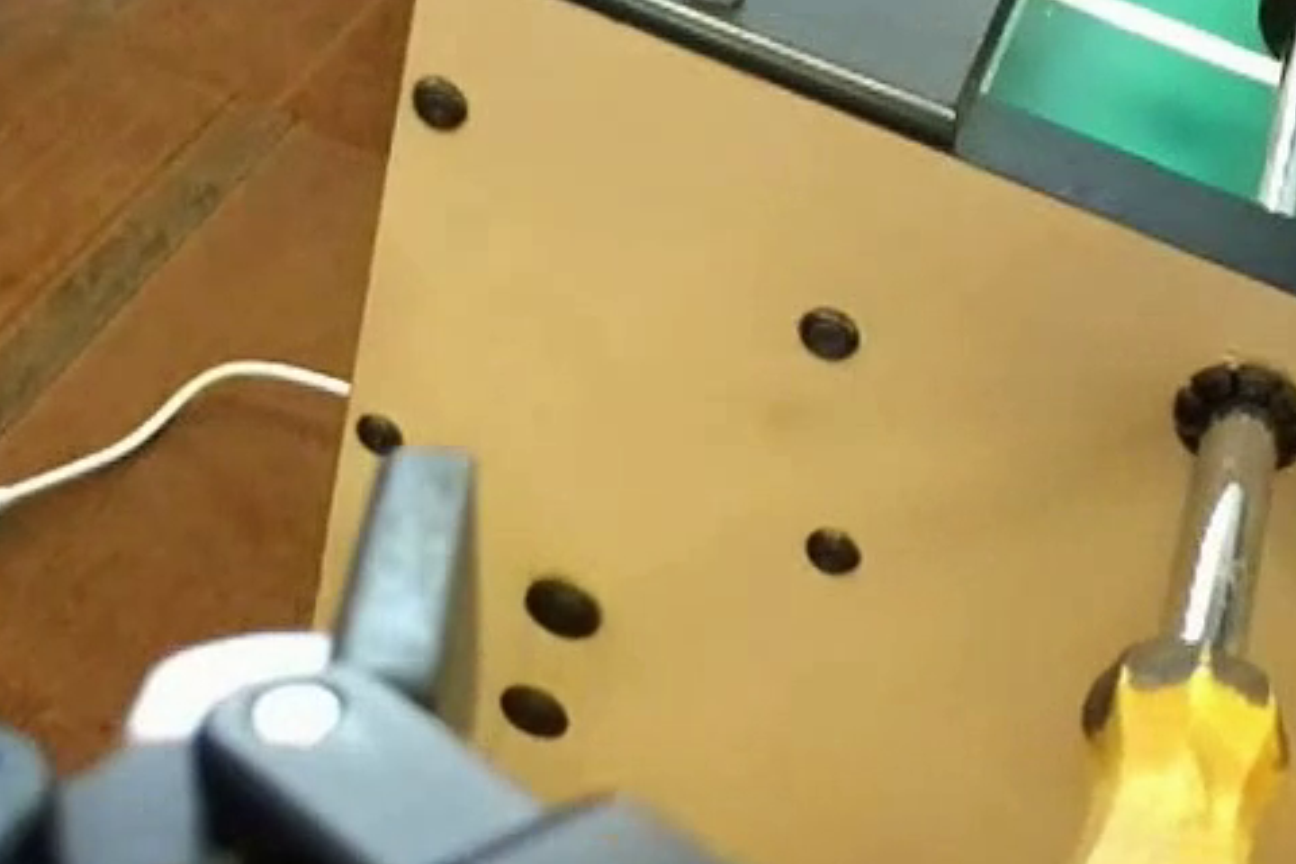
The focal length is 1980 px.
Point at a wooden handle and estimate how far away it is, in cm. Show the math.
Pixel: (1189, 743)
Edges: (1093, 790), (1260, 821)
Size in pixels = √((1260 − 1093)² + (821 − 790)²) = 170 px
Physical size ≈ 2.8 cm
Depth = focal length × physical size ÷ size in pixels = 1980 × 2.8 ÷ 170 = 32.6 cm
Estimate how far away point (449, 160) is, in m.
0.453
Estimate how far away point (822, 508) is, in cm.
47.7
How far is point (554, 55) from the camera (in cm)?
42.5
